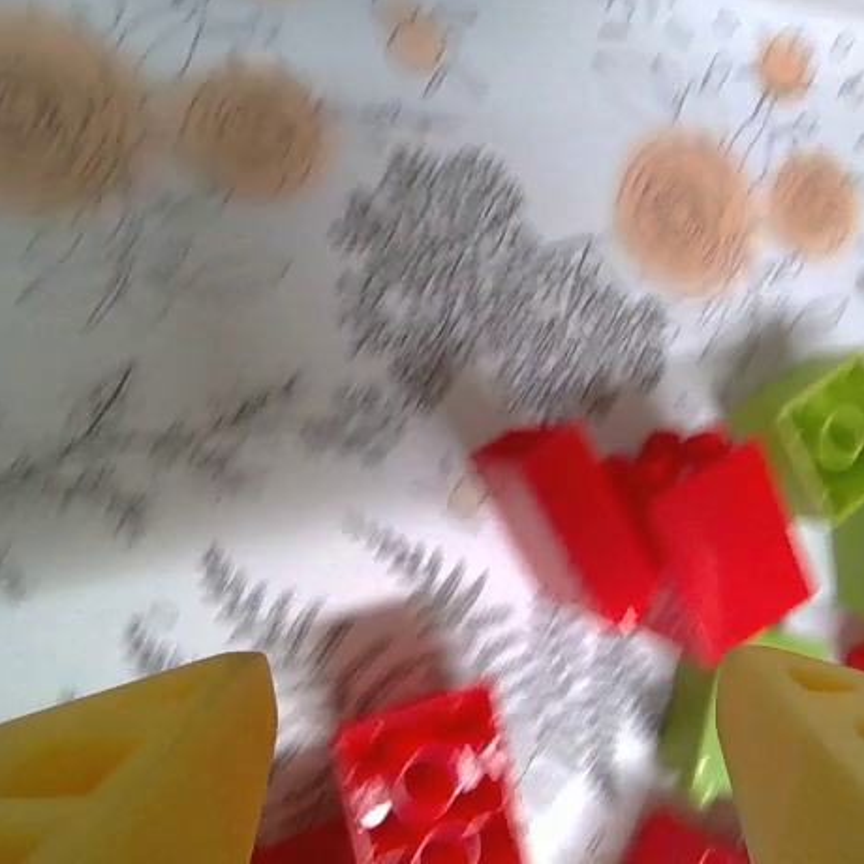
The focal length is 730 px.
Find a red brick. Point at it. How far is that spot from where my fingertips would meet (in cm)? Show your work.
Where the fingertips would meet: pixel (497, 682), depth ≈ 9.4 cm
Red brick: pixel (431, 780), depth ≈ 14.2 cm
Ahead = object depth - fingertip depth = 14.2 - 9.4 = 4.8 cm
Right of the fingertips ≈ -1.2 cm
Down from the fingertips ≈ 3.7 cm
Total distance = √(ahead² + right² + down²) = √(4.8² + (-1.2)² + 3.7²) = 6.2 cm
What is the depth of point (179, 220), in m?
0.148
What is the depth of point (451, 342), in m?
0.166
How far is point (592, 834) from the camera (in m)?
0.175
